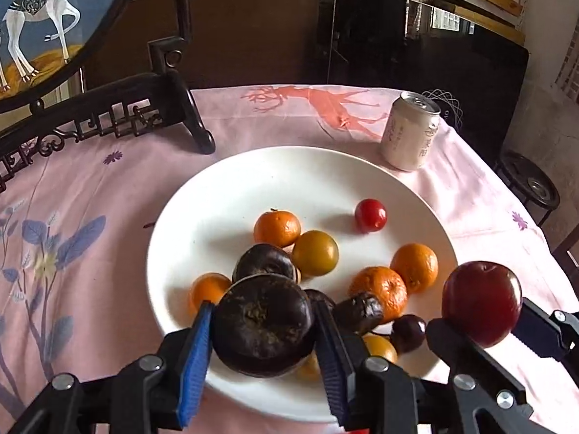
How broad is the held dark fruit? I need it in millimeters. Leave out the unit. 38
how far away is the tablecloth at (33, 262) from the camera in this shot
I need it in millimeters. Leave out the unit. 235
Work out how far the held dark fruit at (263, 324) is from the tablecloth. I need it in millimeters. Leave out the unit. 263
